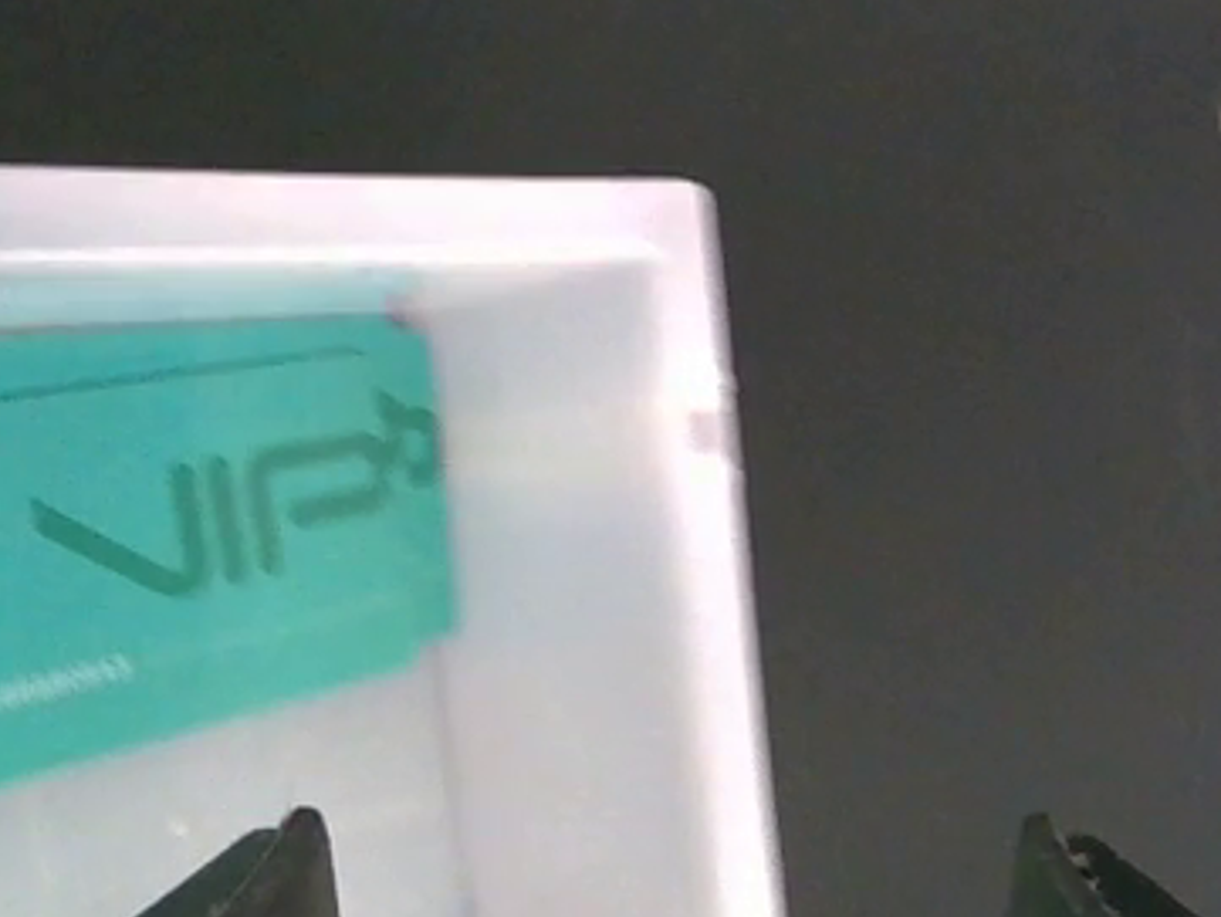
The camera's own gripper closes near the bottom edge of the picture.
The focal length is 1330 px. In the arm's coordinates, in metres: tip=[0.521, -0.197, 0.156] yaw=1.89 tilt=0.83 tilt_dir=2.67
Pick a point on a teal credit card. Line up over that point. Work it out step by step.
Teal credit card: pixel (109, 539)
Spot straight below the gripper: (146, 723)
Gap right in the picture ≈ -0.007 m
Gap up in the picture ≈ 0.027 m
Picture right, in the arm's axes = (cos(yaw), sin(yaw)) = (cos(1.89), sin(1.89)) = (-0.314, 0.949)
Picture up, in the arm's axes = (-sin(yaw), cos(yaw)) = (-0.949, -0.314)
Move = gap right · picture right + gap up · picture up = -0.007 · (-0.314, 0.949) + 0.027 · (-0.949, -0.314) = (-0.023, -0.015) m
Goal = tip + move = (0.521, -0.197) + (-0.023, -0.015) = (0.498, -0.212) m
Distance to move = √((-0.023)² + (-0.015)²) = 0.027 m
Lined up already (within 0.02 m)? 0.027 ≥ 0.02, so no
